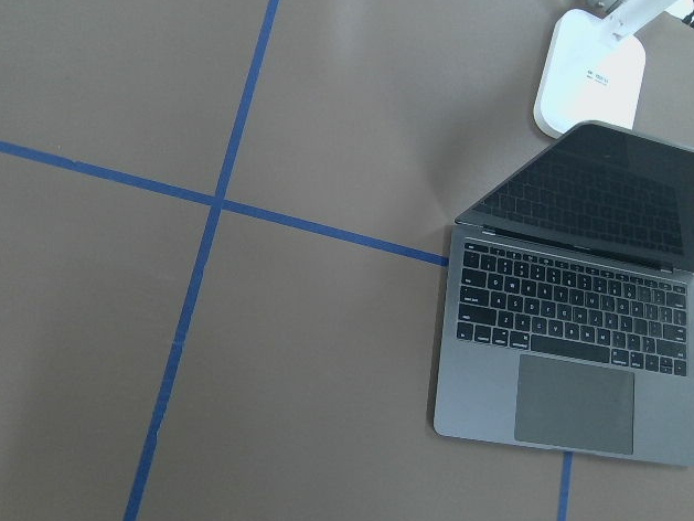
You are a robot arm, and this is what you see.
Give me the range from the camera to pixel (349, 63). Pixel (349, 63) sits about 55.6cm away.
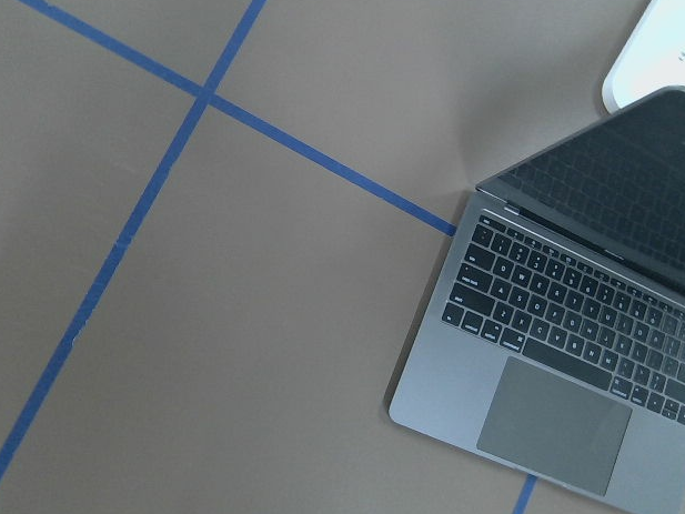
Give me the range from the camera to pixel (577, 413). Pixel (577, 413) sits about 46.6cm away.
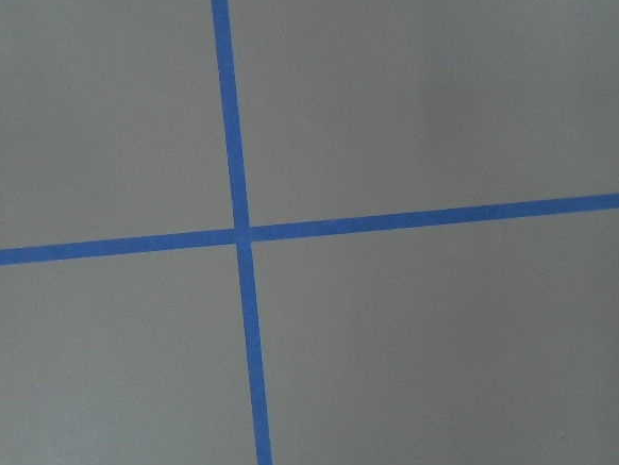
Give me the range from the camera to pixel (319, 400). Pixel (319, 400) sits about 34.0cm away.
